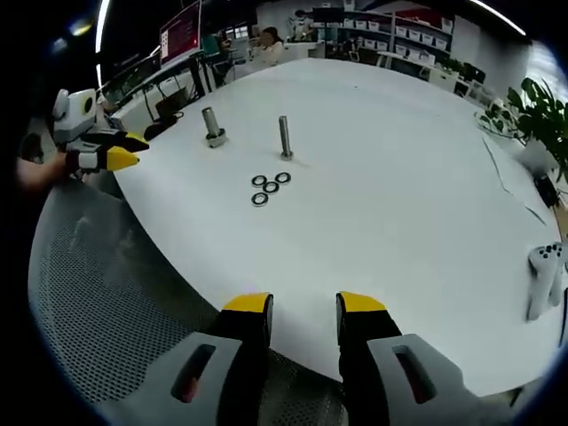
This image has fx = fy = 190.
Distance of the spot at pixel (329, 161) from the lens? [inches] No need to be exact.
9 in
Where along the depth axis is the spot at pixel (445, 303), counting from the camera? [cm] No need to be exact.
12 cm
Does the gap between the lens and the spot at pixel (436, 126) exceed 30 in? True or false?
False
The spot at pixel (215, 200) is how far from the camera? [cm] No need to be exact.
21 cm
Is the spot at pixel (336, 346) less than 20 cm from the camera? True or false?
True
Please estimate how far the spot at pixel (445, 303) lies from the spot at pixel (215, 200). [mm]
274 mm
